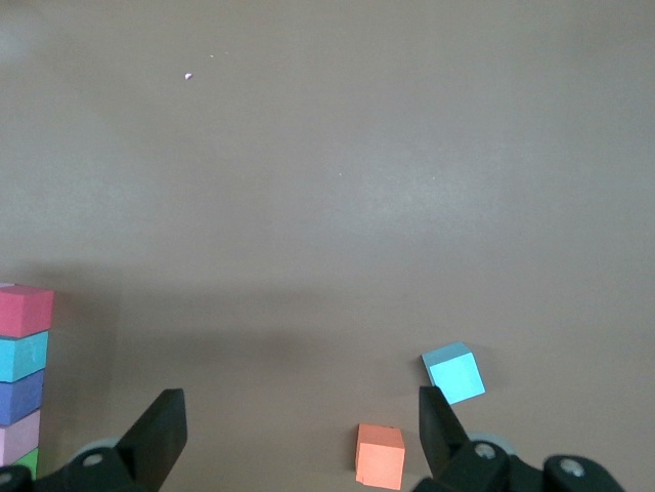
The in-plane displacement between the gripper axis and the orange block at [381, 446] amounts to 85 millimeters right and 259 millimeters down.
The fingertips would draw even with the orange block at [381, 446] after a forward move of 355 millimeters.
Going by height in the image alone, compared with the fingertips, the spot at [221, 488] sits lower.
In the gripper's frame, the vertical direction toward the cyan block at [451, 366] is down.
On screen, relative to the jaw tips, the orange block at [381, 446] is lower.
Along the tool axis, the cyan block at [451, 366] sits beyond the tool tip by 355 millimeters.
